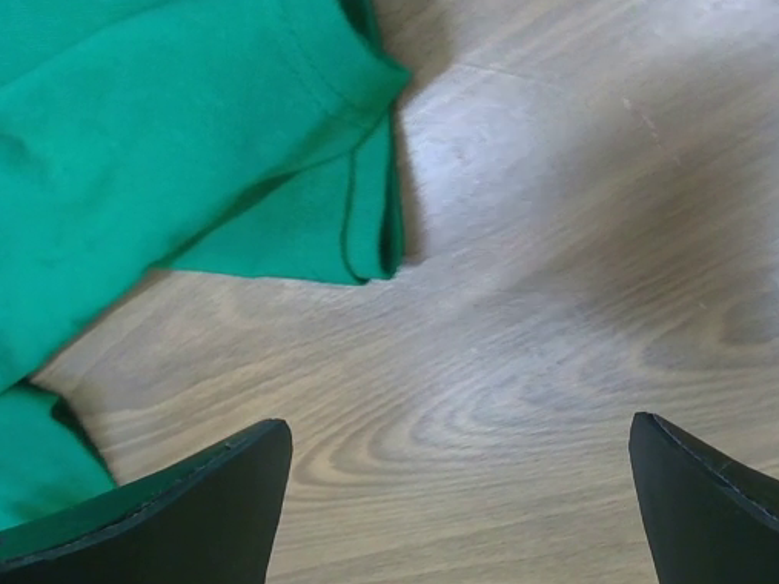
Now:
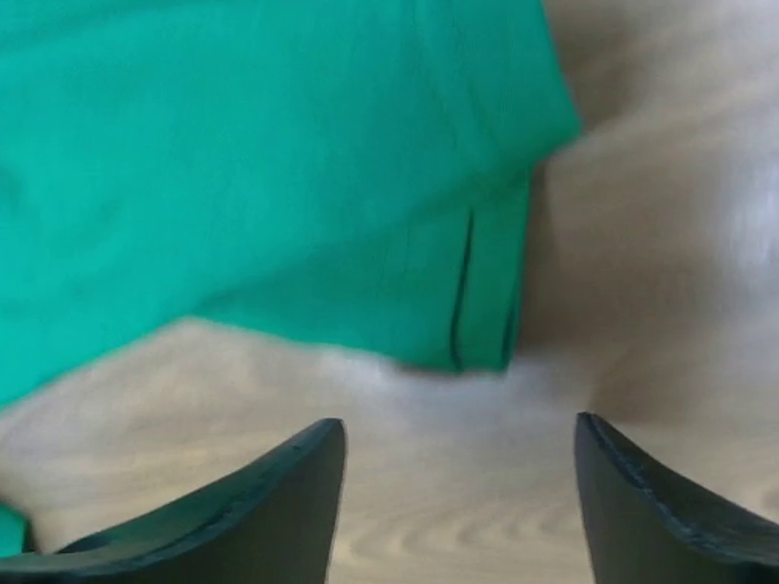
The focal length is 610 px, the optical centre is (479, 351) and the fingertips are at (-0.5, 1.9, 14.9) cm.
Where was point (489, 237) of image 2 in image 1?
[364, 168]
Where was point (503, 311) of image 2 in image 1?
[376, 228]
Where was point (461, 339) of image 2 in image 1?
[351, 258]
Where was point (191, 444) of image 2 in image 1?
[198, 387]
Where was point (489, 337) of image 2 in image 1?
[368, 253]
